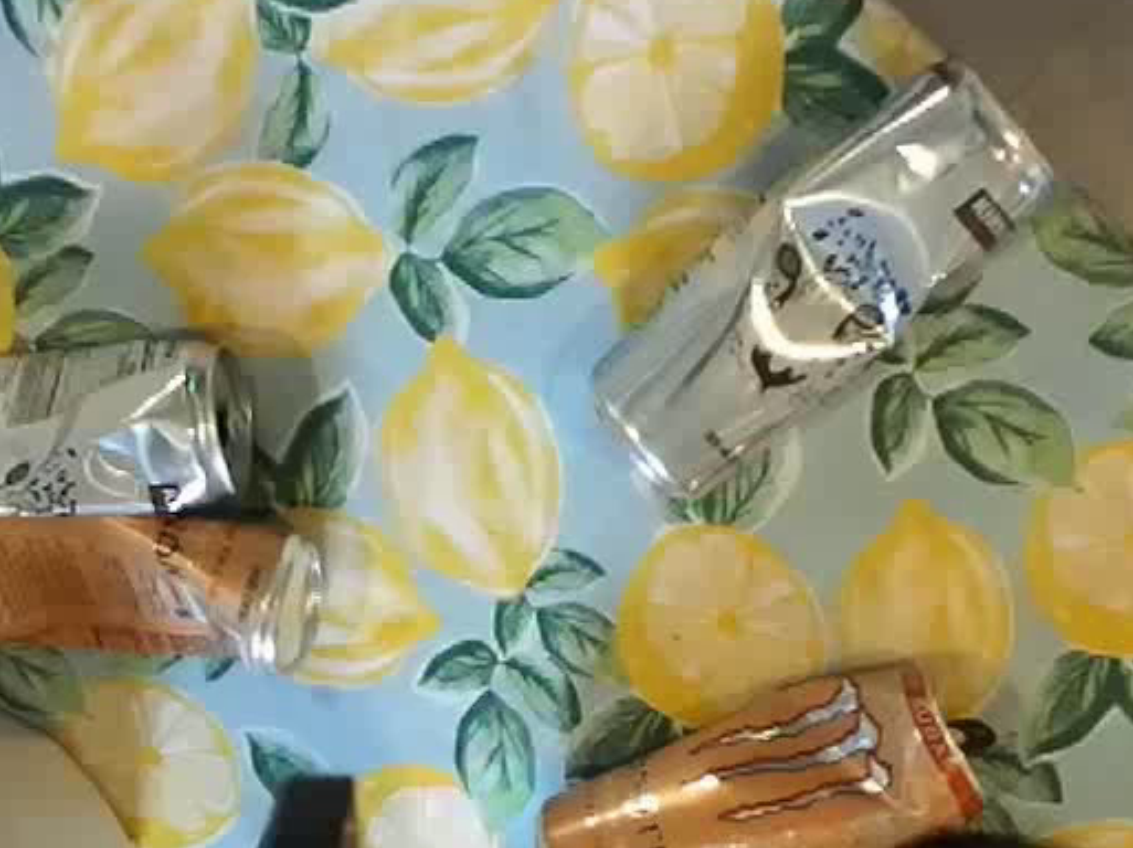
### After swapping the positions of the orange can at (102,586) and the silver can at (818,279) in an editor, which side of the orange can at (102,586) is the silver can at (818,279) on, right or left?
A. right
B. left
B

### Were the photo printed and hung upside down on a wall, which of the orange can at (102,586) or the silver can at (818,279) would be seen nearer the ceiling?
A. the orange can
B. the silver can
A

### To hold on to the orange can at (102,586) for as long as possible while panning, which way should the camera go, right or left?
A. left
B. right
A

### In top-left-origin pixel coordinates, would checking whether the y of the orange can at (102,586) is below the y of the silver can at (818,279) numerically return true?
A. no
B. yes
A

